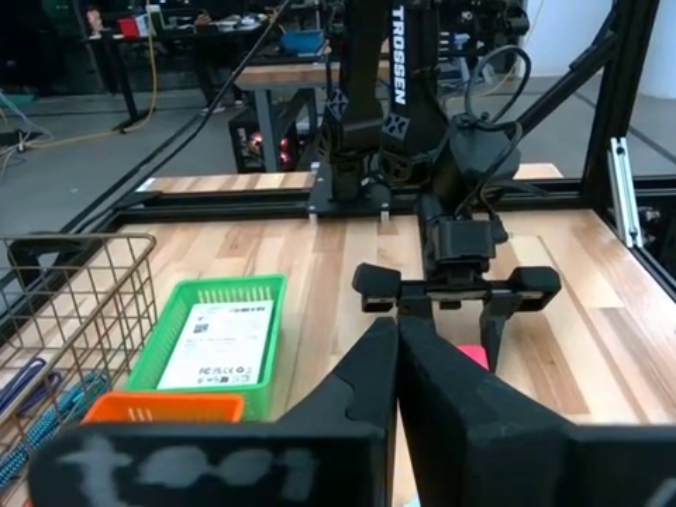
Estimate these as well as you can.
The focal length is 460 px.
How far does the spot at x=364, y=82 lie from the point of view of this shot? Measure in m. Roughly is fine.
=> Approximately 0.56 m.
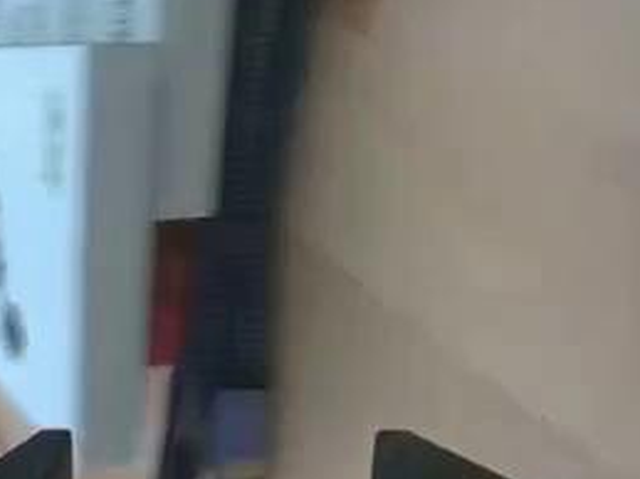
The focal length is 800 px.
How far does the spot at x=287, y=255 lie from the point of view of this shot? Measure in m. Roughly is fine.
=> Approximately 0.18 m.
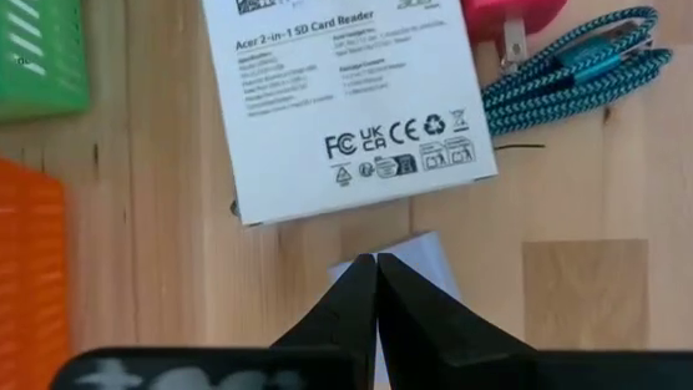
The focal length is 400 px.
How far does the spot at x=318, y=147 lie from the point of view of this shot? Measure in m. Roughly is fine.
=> Approximately 0.13 m.
